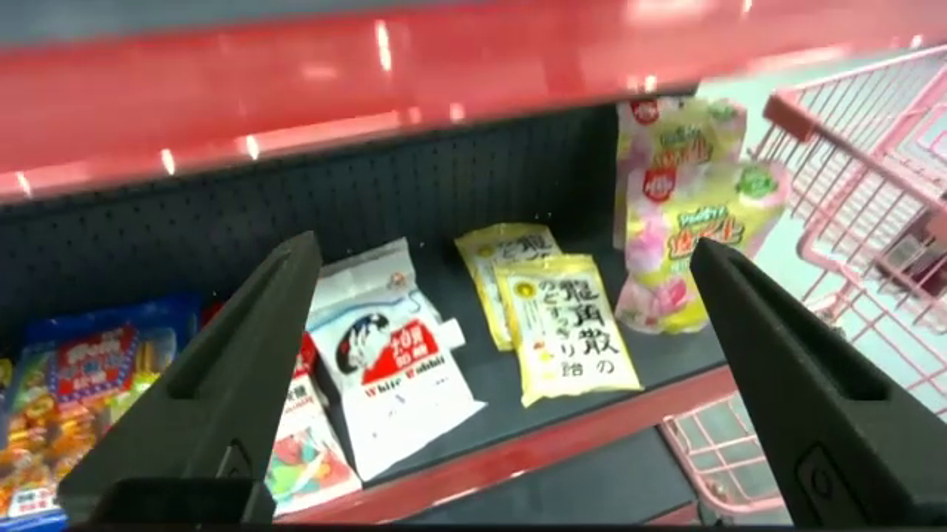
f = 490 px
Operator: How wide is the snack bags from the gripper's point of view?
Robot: 0.125 m
